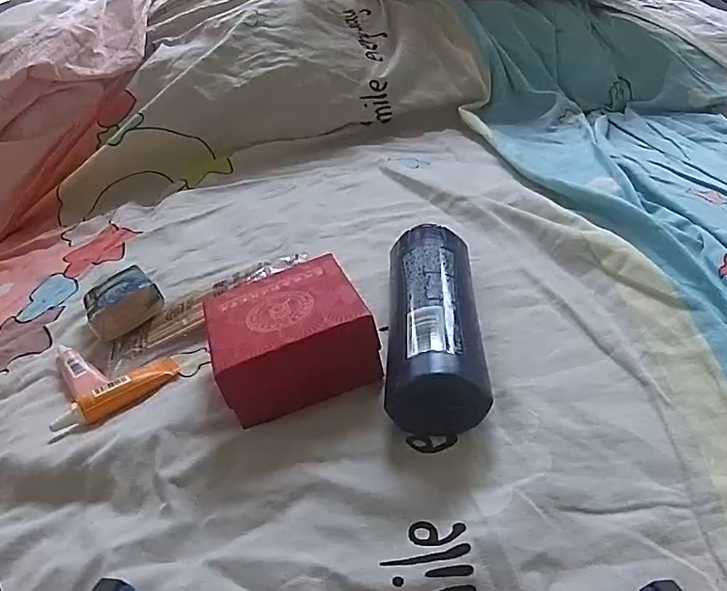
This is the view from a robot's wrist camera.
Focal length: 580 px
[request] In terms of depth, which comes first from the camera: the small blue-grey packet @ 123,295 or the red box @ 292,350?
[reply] The red box, it seems.
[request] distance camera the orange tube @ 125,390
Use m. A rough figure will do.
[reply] Approximately 0.28 meters.
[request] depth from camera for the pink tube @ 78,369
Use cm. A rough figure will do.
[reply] The camera is 31 centimeters from the pink tube @ 78,369.
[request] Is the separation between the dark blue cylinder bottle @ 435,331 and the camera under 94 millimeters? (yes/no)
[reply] no
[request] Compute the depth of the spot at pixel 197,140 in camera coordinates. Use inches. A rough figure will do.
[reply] It's about 22 inches away.
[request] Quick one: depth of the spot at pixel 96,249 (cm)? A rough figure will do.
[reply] 48 centimeters, roughly.
